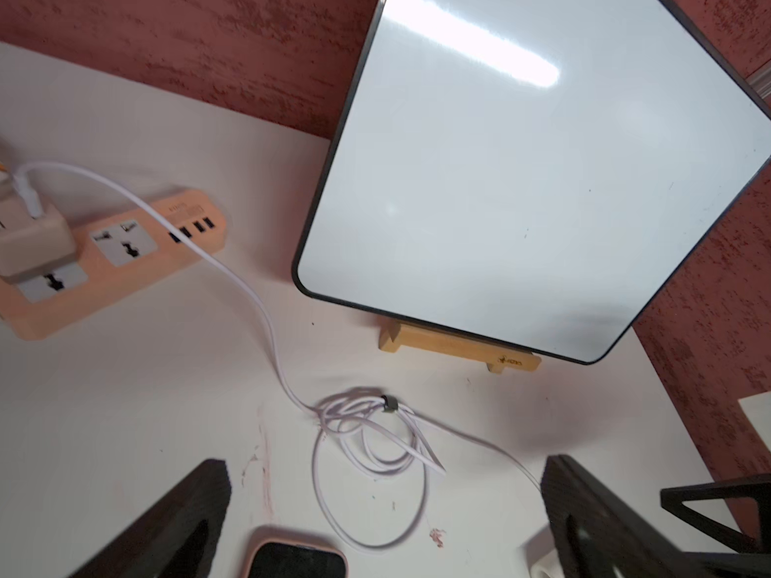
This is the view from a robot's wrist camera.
**Along the tool's pointing axis, how far past the tip is the power strip located at (128, 252)? (in mm) No need to be exact. Number only.**
181

**wrist view, fingers at the phone, up or down?**
down

**What's the distance from my viewpoint to the wooden stand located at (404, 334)? (in mm) No need to be exact. Number only.**
322

**If the jaws kept going straight ahead, would they pass within 43 millimetres of the wooden stand? Yes or no?**
no

**how far left or right do the fingers have to go to be in line with the power strip located at (128, 252)
(in mm) No need to be exact.**
left 203

**Distance of the phone from the lens? (in mm) No need to be exact. Number only.**
234

